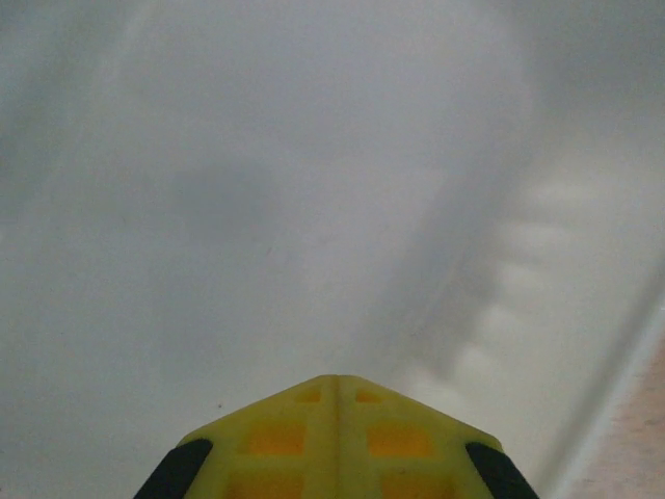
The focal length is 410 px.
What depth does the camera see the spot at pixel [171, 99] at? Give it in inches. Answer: 4.8 in or so.
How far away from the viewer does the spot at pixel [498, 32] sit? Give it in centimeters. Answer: Around 13.7 cm.
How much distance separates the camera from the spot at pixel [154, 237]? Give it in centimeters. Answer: Roughly 12.5 cm from the viewpoint.
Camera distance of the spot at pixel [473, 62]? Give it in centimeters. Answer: Roughly 13.8 cm from the viewpoint.
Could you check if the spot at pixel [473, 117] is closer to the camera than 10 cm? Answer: No.
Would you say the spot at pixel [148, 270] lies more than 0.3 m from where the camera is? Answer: No.
